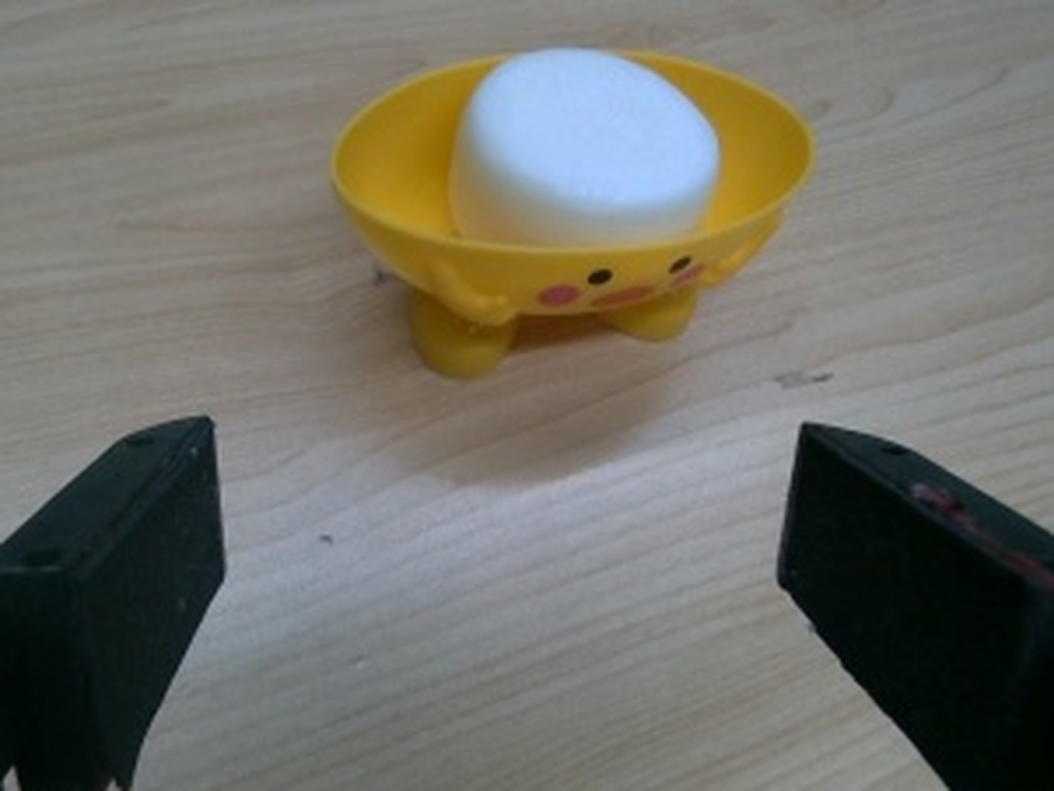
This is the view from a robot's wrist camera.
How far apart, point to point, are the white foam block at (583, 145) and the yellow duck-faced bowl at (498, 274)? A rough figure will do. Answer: 4 centimeters
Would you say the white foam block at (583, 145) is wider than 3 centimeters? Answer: yes
